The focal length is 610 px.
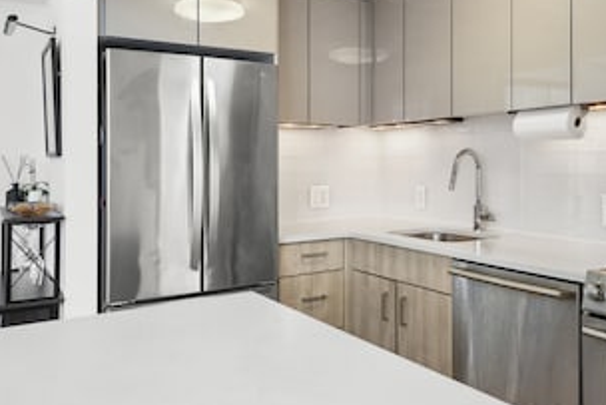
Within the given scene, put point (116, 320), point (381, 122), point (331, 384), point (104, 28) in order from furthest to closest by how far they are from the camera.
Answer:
point (381, 122)
point (104, 28)
point (116, 320)
point (331, 384)

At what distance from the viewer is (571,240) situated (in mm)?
2699

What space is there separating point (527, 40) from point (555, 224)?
2.86ft

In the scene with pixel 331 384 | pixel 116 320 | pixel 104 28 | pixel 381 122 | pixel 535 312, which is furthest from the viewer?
pixel 381 122

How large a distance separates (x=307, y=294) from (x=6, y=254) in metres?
1.38

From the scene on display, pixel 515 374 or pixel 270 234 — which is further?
pixel 270 234

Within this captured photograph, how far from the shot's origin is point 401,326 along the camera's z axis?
291 centimetres

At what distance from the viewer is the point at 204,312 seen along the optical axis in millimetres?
1388

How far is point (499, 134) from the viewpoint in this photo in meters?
3.09

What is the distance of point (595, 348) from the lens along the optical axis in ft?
6.26

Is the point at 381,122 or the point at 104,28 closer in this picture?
the point at 104,28

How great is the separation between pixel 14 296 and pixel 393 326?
1.64m

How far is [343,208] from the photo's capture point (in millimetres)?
3963

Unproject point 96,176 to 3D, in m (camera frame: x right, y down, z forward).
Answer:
(-0.82, -0.11, 2.56)

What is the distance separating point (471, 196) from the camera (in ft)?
10.8

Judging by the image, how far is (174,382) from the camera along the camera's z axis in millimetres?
961

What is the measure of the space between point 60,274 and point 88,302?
7.0 inches

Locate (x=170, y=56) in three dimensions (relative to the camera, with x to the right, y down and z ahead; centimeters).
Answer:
(-57, -64, 271)

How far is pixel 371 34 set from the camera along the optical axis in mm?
3652

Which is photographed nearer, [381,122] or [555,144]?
[555,144]

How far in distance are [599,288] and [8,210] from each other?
83.8 inches

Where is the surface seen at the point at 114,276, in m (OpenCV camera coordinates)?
(-0.77, 0.30, 2.63)

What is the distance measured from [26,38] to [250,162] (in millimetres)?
1240
